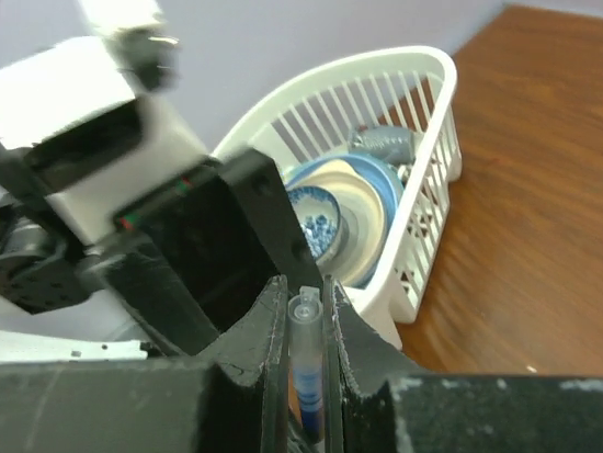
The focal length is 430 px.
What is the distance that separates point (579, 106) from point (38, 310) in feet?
2.12

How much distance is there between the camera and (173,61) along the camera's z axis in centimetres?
59.2

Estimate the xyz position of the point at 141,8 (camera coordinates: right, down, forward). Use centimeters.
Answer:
(-5.0, -6.8, 13.6)

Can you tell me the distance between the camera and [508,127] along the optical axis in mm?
599

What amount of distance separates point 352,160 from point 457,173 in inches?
5.53

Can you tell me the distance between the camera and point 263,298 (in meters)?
0.12

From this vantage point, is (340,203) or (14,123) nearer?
(14,123)

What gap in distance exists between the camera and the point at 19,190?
0.694ft

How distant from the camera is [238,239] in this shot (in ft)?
0.61

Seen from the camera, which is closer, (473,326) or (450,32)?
(473,326)

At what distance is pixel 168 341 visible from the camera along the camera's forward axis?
0.540 ft

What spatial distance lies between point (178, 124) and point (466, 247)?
17.15 inches

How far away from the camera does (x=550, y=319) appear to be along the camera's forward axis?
1.403 ft

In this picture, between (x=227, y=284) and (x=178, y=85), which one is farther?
(x=178, y=85)

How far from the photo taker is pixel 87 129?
0.14 meters

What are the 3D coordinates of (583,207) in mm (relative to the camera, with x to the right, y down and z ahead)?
(321, -21, 479)

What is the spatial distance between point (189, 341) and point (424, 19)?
736 mm
